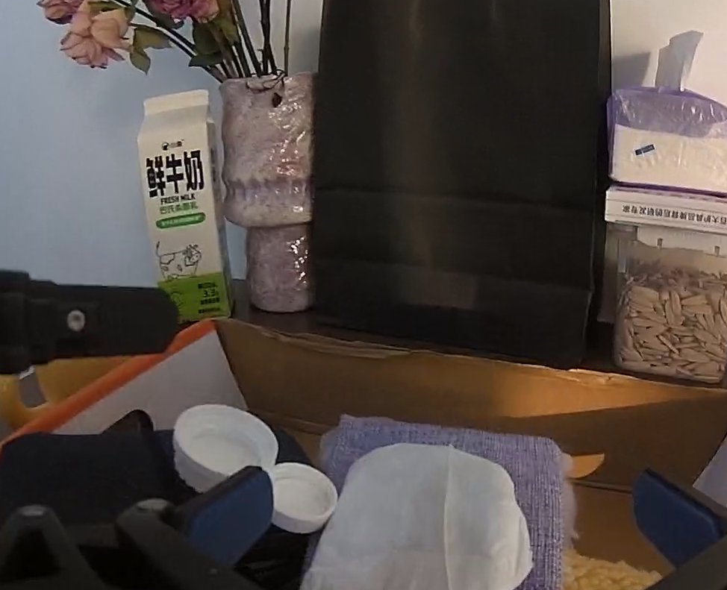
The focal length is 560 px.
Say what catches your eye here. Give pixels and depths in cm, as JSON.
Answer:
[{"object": "open cardboard box", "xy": [492, 381], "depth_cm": 28.4}, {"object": "large white lid", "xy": [219, 448], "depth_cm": 20.1}, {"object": "small white cap", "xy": [303, 497], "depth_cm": 20.4}, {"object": "white tissue", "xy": [425, 538], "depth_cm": 16.1}, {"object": "purple cloth", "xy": [514, 452], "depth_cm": 21.4}, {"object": "seed jar", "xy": [678, 318], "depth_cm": 36.8}]

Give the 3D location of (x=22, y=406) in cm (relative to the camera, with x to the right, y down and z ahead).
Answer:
(-25.0, 7.2, 33.9)

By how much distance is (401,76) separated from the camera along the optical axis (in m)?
0.447

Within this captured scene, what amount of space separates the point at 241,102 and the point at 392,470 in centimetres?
41.3

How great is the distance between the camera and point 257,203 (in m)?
0.530

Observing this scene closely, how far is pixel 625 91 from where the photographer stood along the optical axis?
330mm

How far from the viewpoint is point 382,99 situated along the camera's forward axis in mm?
460

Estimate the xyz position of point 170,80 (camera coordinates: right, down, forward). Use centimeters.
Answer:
(-28.1, -30.3, 71.6)

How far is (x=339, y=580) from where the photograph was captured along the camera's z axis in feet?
0.537

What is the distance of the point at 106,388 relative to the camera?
0.281m

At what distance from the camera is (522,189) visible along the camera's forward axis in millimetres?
413

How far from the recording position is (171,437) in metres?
0.220

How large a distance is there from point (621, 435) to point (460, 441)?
0.102 m

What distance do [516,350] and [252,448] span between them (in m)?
0.296

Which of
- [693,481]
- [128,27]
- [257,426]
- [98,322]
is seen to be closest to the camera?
[98,322]

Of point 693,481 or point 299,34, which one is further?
point 299,34

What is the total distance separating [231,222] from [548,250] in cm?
35.3

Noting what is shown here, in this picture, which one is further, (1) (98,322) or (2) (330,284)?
(2) (330,284)
